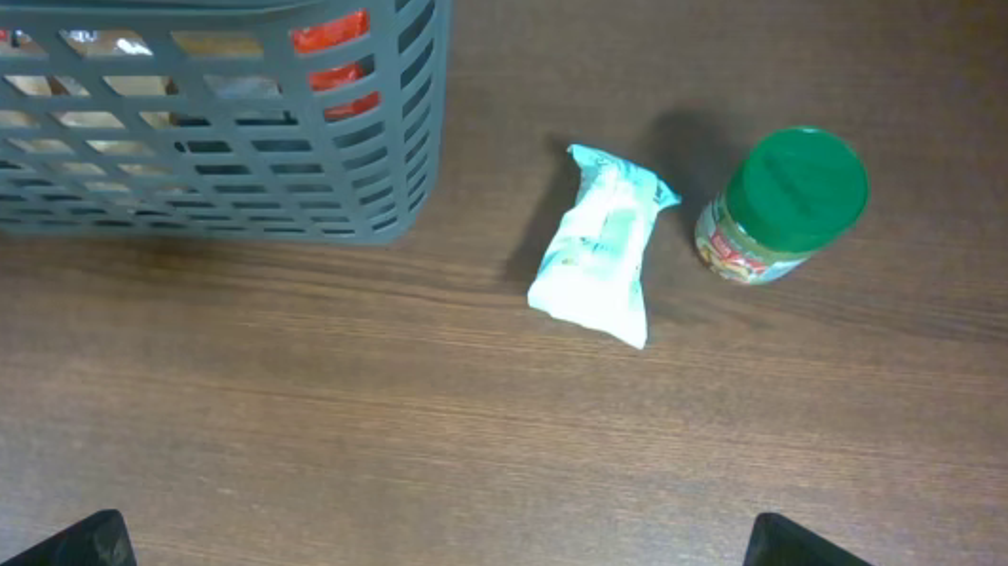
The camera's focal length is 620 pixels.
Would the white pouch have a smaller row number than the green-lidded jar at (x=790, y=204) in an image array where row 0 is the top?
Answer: no
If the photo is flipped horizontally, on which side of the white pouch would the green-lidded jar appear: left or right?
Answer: left
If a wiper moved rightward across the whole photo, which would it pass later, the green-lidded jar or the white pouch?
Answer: the green-lidded jar
